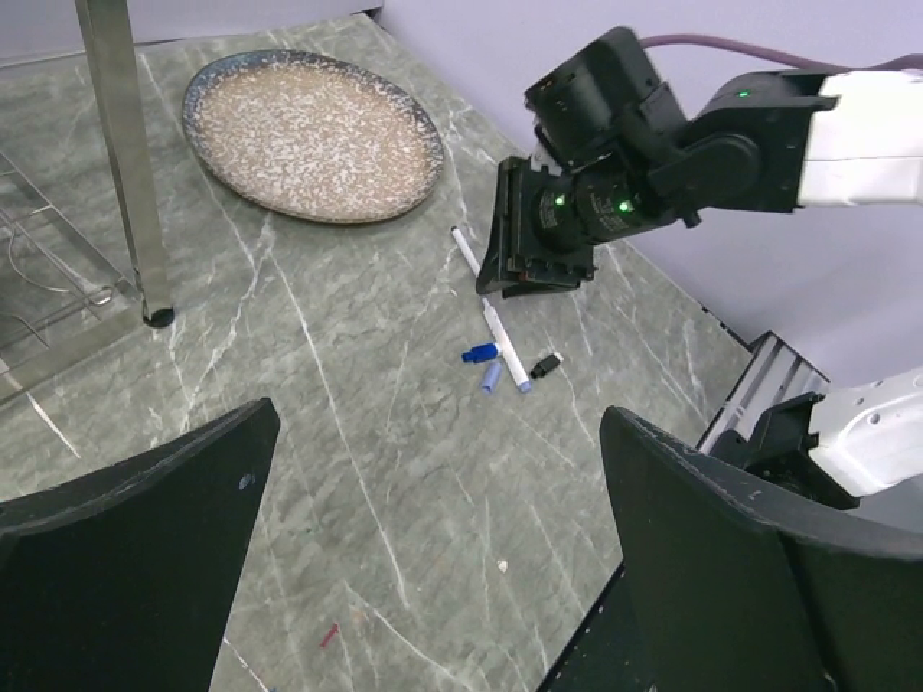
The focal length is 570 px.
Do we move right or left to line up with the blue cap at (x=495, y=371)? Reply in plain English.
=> For the blue cap at (x=495, y=371), it's right.
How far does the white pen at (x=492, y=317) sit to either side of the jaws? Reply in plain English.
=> Roughly 0.034 m right for the white pen at (x=492, y=317).
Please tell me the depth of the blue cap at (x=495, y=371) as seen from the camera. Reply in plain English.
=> Somewhere near 0.528 m.
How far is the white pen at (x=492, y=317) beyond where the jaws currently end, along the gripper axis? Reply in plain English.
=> 0.301 m or so.
